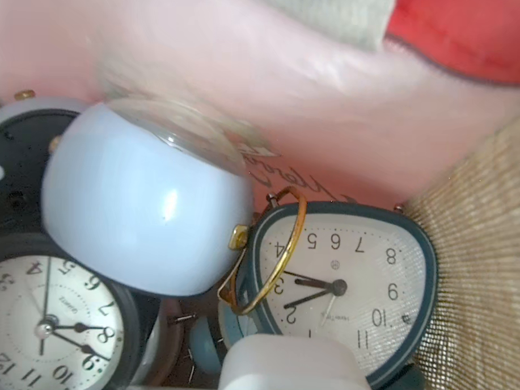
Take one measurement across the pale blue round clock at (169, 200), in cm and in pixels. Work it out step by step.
True size ≈ 8.1 cm
Edges: (48, 160), (246, 226)
Size in the image = √((246 - 48)² + (226 - 160)²) = 209 px
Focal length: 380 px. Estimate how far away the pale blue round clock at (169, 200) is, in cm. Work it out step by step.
Depth = focal length × true size / size in the image = 380 × 8.1 / 209 = 14.7 cm
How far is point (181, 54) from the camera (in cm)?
14.3
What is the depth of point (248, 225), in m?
0.161
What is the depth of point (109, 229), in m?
0.140
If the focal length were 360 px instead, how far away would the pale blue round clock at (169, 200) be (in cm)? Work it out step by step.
Depth = focal length × true size / size in the image = 360 × 8.1 / 209 = 14.0 cm
